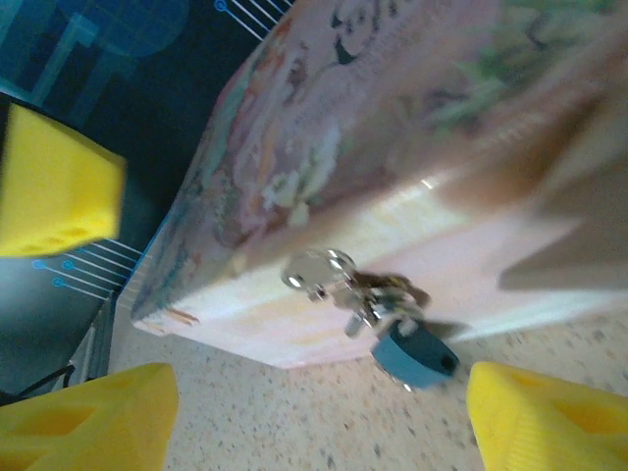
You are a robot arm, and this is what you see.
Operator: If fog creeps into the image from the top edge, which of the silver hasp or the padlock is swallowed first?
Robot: the silver hasp
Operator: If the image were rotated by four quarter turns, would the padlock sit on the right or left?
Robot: right
